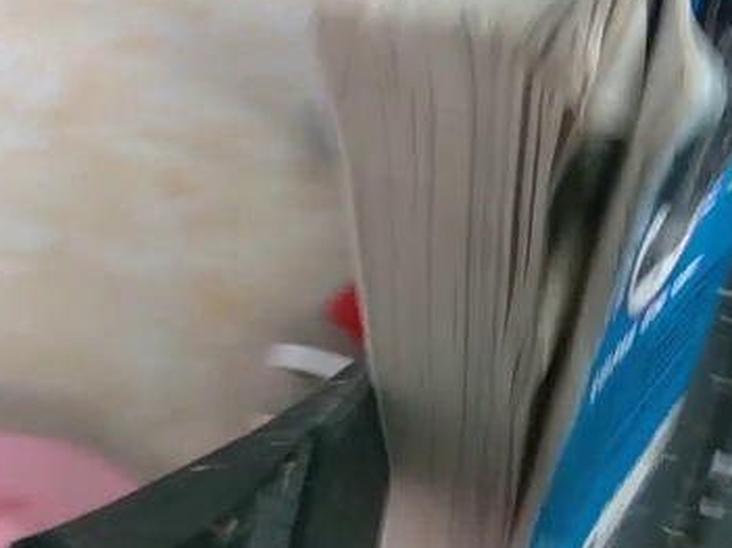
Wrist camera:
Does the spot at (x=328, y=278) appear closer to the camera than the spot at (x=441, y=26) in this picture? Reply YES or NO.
NO
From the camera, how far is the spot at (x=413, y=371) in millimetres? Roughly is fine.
112 mm
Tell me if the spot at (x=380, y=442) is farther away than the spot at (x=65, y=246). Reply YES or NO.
NO
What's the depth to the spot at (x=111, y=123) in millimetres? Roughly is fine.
369 mm
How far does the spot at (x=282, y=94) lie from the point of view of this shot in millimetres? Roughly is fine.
382 mm
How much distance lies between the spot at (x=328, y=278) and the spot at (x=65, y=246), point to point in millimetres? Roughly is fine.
93 mm
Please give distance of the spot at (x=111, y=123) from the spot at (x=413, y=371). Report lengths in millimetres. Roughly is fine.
284 mm
